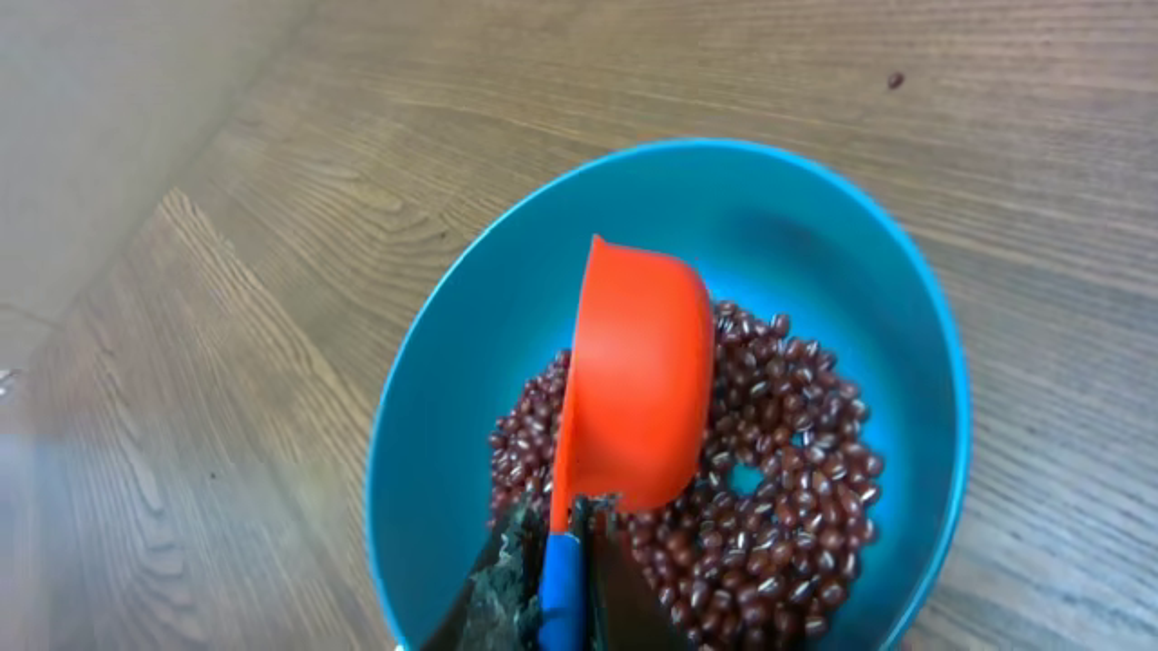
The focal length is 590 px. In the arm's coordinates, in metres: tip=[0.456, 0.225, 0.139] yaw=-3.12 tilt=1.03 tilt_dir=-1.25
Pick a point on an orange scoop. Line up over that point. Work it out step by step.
Orange scoop: pixel (641, 349)
Going straight down, the gripper lands at: (718, 593)
Gap right in the picture: about 0.011 m (as if seen from straight overhead; perspective puts the point's pixel left of the landing spot)
Gap up in the picture: about 0.035 m
Picture right, in the arm's axes = (cos(yaw), sin(yaw)) = (cos(-3.12), sin(-3.12)) = (-1.000, -0.022)
Picture up, in the arm's axes = (-sin(yaw), cos(yaw)) = (0.022, -1.000)
Move = gap right * picture right + gap up * picture up = 0.011 * (-1.000, -0.022) + 0.035 * (0.022, -1.000) = (-0.010, -0.035) m
Target = tip + move = (0.456, 0.225) + (-0.010, -0.035) = (0.446, 0.190) m
Distance to move = sqrt((-0.010)^2 + (-0.035)^2) = 0.036 m
Lined up to begin with (within 0.02 m)? 0.036 >= 0.02, so no
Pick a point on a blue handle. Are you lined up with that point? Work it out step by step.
Blue handle: pixel (565, 575)
Going straight down, the gripper lands at: (718, 593)
Gap right in the picture: about 0.010 m (as if seen from straight overhead; perspective puts the point's pixel left of the landing spot)
Gap up in the picture: about -0.009 m (as if seen from straight overhead; perspective puts the point's pixel above the landing spot)
Picture right, in the arm's axes = (cos(yaw), sin(yaw)) = (cos(-3.12), sin(-3.12)) = (-1.000, -0.022)
Picture up, in the arm's axes = (-sin(yaw), cos(yaw)) = (0.022, -1.000)
Move = gap right * picture right + gap up * picture up = 0.010 * (-1.000, -0.022) + (-0.009) * (0.022, -1.000) = (-0.010, 0.009) m
Target = tip + move = (0.456, 0.225) + (-0.010, 0.009) = (0.446, 0.234) m
Distance to move = sqrt((-0.010)^2 + 0.009^2) = 0.013 m
Lined up (within 0.02 m)? 0.013 < 0.02, so yes
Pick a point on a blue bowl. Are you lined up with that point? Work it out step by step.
Blue bowl: pixel (798, 250)
Going straight down, the gripper lands at: (718, 593)
Gap right in the picture: about 0.041 m
Gap up in the picture: about 0.093 m
Picture right, in the arm's axes = (cos(yaw), sin(yaw)) = (cos(-3.12), sin(-3.12)) = (-1.000, -0.022)
Picture up, in the arm's axes = (-sin(yaw), cos(yaw)) = (0.022, -1.000)
Move = gap right * picture right + gap up * picture up = 0.041 * (-1.000, -0.022) + 0.093 * (0.022, -1.000) = (-0.039, -0.094) m
Target = tip + move = (0.456, 0.225) + (-0.039, -0.094) = (0.417, 0.131) m
Distance to move = sqrt((-0.039)^2 + (-0.094)^2) = 0.102 m
Lined up (within 0.02 m)? 0.102 >= 0.02, so no
